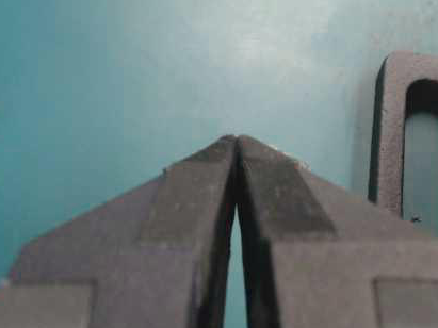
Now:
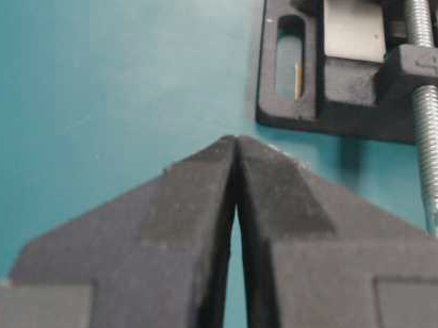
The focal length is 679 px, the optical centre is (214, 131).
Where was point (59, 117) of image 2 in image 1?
out of view
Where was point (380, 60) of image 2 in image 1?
out of view
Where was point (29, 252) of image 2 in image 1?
on the gripper
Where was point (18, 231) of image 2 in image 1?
out of view
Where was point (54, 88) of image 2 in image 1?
out of view
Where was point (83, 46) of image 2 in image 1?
out of view
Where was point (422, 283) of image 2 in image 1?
on the gripper
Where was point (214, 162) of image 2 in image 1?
on the gripper
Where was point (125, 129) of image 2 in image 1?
out of view
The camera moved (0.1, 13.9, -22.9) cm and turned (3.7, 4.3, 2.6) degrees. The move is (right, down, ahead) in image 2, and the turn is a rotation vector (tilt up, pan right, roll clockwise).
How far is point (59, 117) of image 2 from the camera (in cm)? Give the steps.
In image 1: out of view, so can't triangulate
Estimated depth ≈ 36.5 cm
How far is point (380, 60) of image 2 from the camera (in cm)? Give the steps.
In image 1: out of view, so can't triangulate
Estimated depth ≈ 37.1 cm
